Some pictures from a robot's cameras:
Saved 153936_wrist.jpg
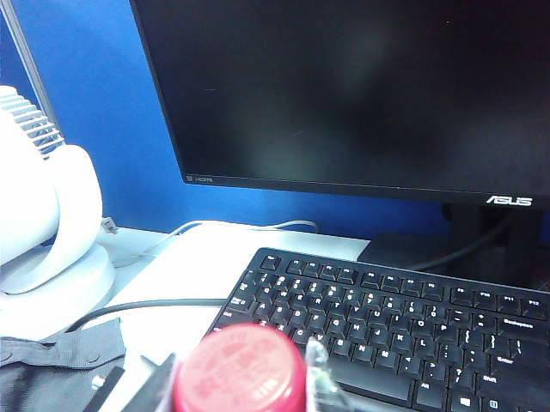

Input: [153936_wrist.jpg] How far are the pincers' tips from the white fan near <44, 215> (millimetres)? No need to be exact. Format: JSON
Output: {"value_mm": 447}
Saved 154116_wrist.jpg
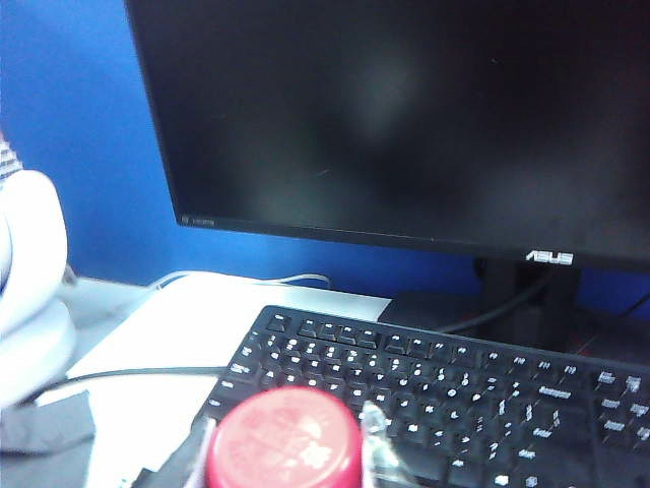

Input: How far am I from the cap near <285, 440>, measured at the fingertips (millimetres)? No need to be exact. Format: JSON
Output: {"value_mm": 6}
